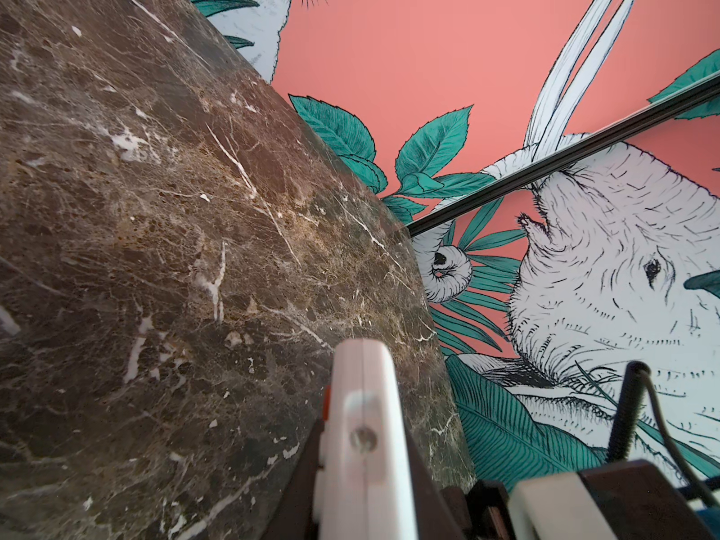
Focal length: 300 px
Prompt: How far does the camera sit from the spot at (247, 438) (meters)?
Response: 0.231 m

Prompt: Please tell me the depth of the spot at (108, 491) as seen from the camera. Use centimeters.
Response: 15.6 cm

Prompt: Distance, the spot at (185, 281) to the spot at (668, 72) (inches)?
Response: 38.4 in

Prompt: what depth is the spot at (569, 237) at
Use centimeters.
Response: 74.7 cm

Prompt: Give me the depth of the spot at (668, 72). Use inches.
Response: 25.2 in

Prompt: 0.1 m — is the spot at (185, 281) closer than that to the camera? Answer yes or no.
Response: no

